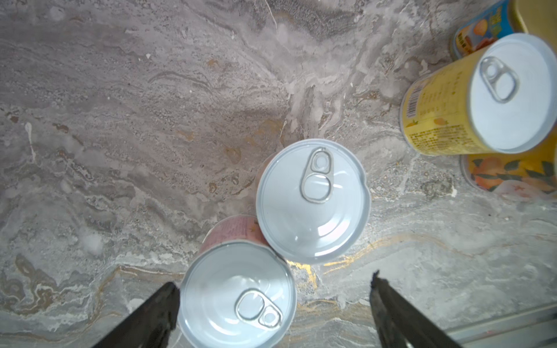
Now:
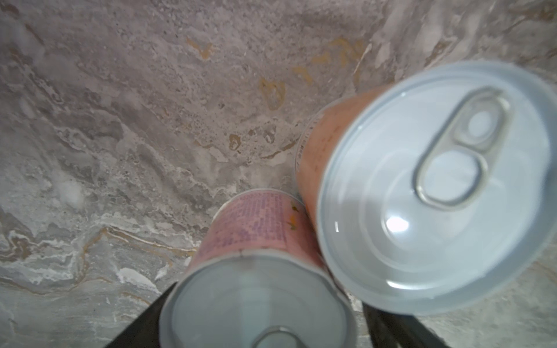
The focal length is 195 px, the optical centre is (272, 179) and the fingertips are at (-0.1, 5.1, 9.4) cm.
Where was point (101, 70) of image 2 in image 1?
[121, 155]
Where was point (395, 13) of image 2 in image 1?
[295, 104]
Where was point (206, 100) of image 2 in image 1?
[191, 164]
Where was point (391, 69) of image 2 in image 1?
[300, 132]
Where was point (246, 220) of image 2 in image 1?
[224, 231]
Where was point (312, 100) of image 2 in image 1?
[258, 155]
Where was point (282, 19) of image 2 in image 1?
[233, 114]
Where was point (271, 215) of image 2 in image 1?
[239, 226]
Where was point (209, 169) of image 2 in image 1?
[197, 208]
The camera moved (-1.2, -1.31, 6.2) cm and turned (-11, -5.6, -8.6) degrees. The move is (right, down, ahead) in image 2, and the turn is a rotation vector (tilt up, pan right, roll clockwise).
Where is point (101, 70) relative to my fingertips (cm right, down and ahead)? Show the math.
Match in image 1: (121, 155)
Lens distortion: small
Corrected for the turn = (121, 155) rotated by (11, 5.6, 8.6) degrees = (150, 98)
Shift in x = 150 - 101 = 49 px
Pixels from centre = 150 - 272 = -122 px
Depth = (focal length * move right - pixels from centre * move ahead) / shift = (195 * (-1.2) - (-122) * 6.2) / 49 = (-234 - (-756.4)) / 49 = 522.4 / 49 = 10.7 cm
Right of the camera ~ -9.4 cm
Down from the camera ~ -5.6 cm
From the fingertips = (right, down, depth) - fingertips = (-9.4, -5.6, 10.7) - (-0.1, 5.1, 9.4) = (-9.3, -10.7, 1.3) cm
Between the fingers? no
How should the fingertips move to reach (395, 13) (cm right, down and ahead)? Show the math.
Match in image 1: (295, 104)
Lens distortion: small
Corrected for the turn = (295, 104) rotated by (11, 5.6, 8.6) degrees = (333, 61)
Shift in x = 333 - 395 = -62 px
Pixels from centre = 333 - 272 = 61 px
Depth = (focal length * move right - pixels from centre * move ahead) / shift = (195 * (-1.2) - 61 * 6.2) / (-62) = (-234 - 378.2) / (-62) = -612.2 / (-62) = 9.9 cm
Right of the camera ~ 6.2 cm
Down from the camera ~ -7.8 cm
From the fingertips = (right, down, depth) - fingertips = (6.2, -7.8, 9.9) - (-0.1, 5.1, 9.4) = (6.3, -12.9, 0.5) cm
Between the fingers? no
